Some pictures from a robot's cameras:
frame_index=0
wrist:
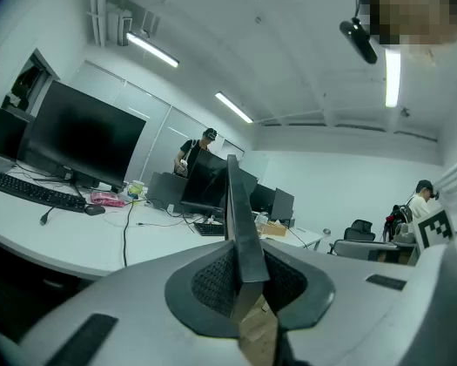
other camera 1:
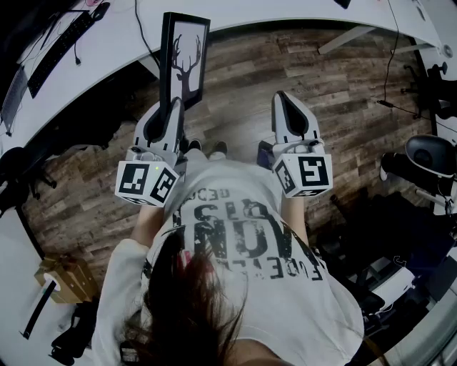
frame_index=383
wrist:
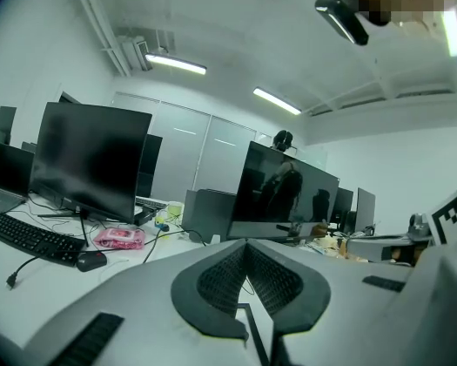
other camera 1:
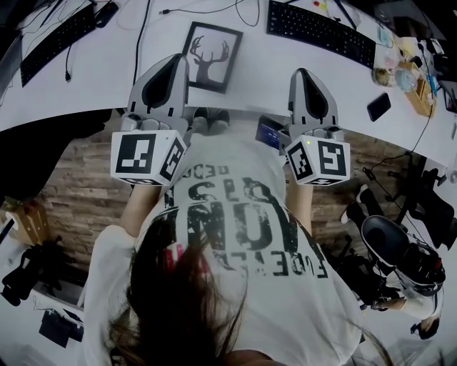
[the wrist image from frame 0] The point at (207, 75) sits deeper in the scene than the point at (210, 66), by 40 cm.
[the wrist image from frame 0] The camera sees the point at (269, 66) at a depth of 203 cm.
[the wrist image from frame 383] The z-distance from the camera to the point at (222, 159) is 306 cm.
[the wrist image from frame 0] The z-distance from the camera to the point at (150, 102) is 253 cm.
